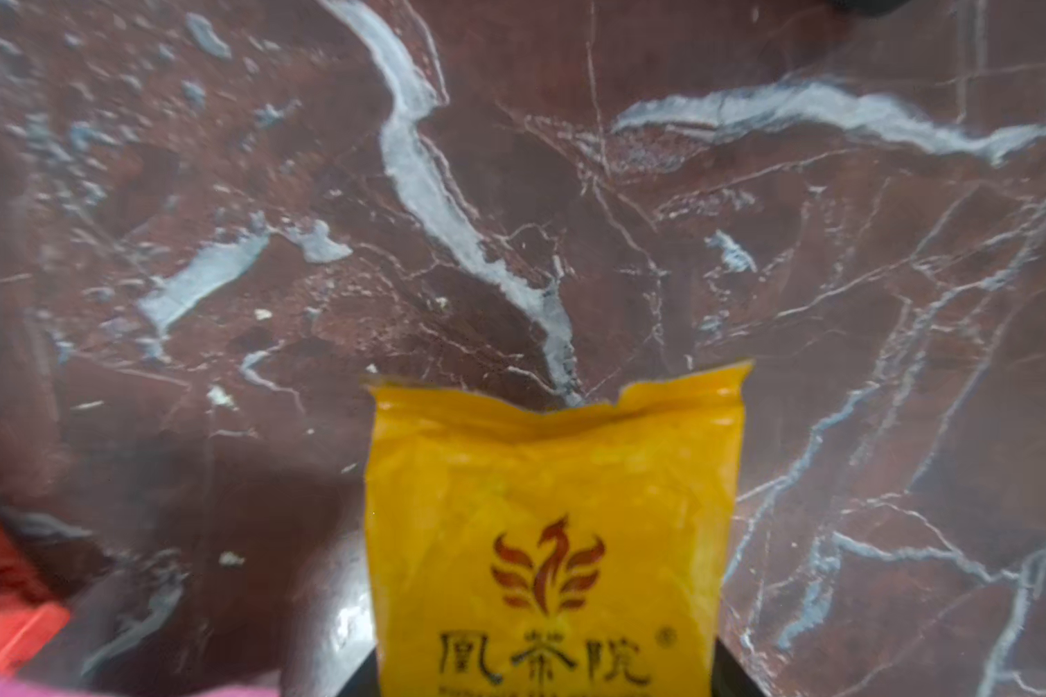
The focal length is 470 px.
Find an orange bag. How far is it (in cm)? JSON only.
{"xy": [546, 526], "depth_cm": 6.7}
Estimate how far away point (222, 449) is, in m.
0.12
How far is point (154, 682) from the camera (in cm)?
12.4
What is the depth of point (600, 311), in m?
0.13
